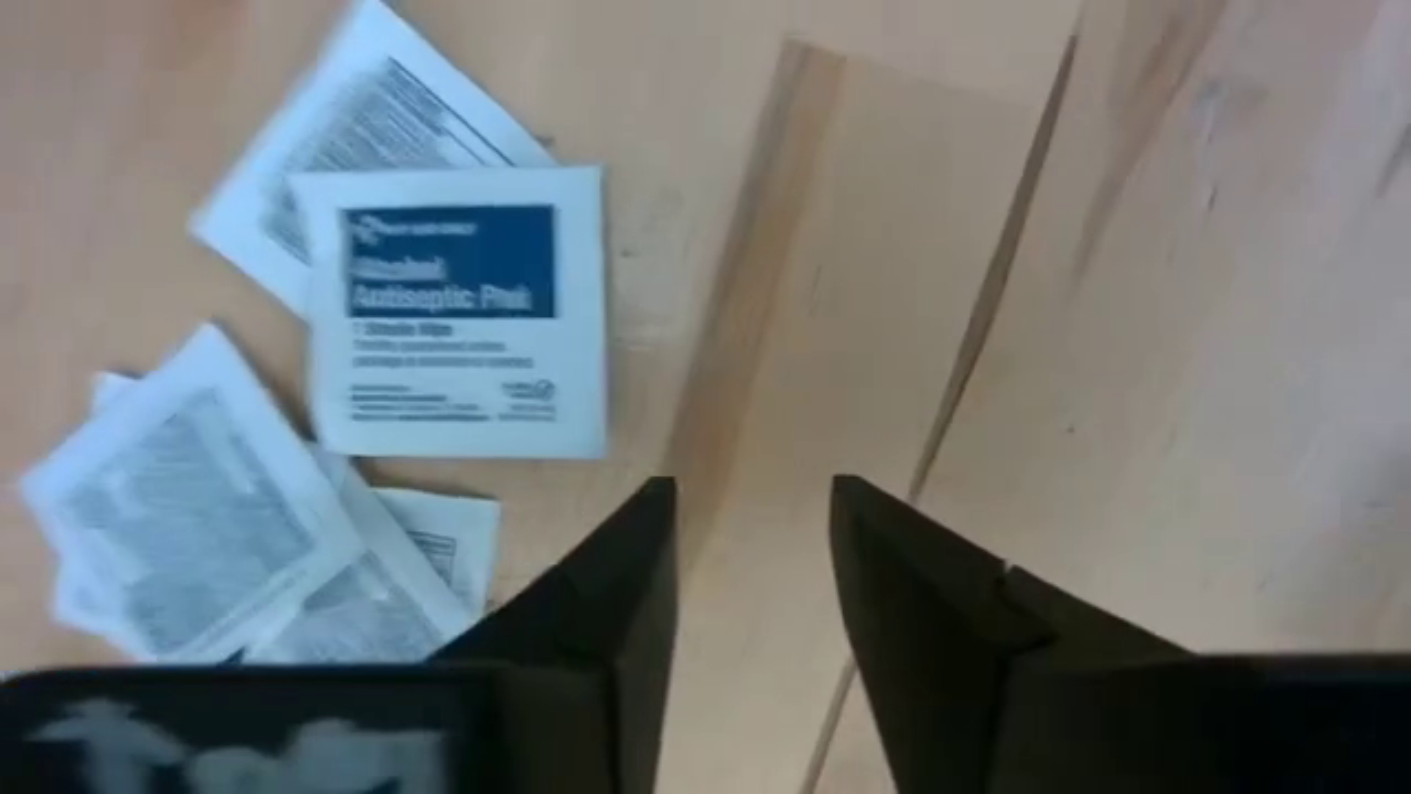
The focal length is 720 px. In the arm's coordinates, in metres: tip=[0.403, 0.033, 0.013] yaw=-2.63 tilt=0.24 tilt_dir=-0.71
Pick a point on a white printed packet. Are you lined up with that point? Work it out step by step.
White printed packet: at (179, 497)
Where the gripper would land: (771, 489)
Gap right in the picture ≈ -0.106 m
Gap up in the picture ≈ -0.003 m
Picture right, in the arm's axes = (cos(yaw), sin(yaw)) = (cos(-2.63), sin(-2.63)) = (-0.872, -0.490)
Picture up, in the arm's axes = (-sin(yaw), cos(yaw)) = (0.490, -0.872)
Move = gap right × picture right + gap up × picture up = -0.106 × (-0.872, -0.490) + (-0.003) × (0.490, -0.872) = (0.091, 0.055) m
New position = tip + move = (0.403, 0.033) + (0.091, 0.055) = (0.494, 0.088) m
Distance to move = √(0.091² + 0.055²) = 0.106 m
Lined up (within 0.02 m)? 0.106 ≥ 0.02, so no
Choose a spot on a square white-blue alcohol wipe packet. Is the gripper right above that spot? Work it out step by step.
Square white-blue alcohol wipe packet: at (457, 334)
Where the gripper would land: (771, 489)
Gap right in the picture ≈ -0.054 m
Gap up in the picture ≈ 0.027 m
Picture right, in the arm's axes = (cos(yaw), sin(yaw)) = (cos(-2.63), sin(-2.63)) = (-0.872, -0.490)
Picture up, in the arm's axes = (-sin(yaw), cos(yaw)) = (0.490, -0.872)
Move = gap right × picture right + gap up × picture up = -0.054 × (-0.872, -0.490) + 0.027 × (0.490, -0.872) = (0.060, 0.003) m
New position = tip + move = (0.403, 0.033) + (0.060, 0.003) = (0.463, 0.036) m
Distance to move = √(0.060² + 0.003²) = 0.060 m
Lined up (within 0.02 m)? 0.060 ≥ 0.02, so no
